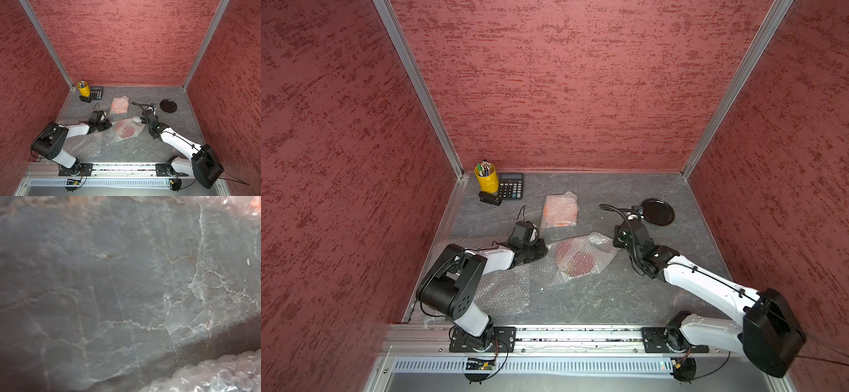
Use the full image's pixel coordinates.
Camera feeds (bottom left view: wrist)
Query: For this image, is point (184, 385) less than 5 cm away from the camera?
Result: nope
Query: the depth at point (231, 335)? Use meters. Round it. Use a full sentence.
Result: The z-distance from the camera to point (231, 335) is 0.14 m.
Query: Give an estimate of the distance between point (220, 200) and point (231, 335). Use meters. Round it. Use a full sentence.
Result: The distance of point (220, 200) from point (231, 335) is about 0.07 m.
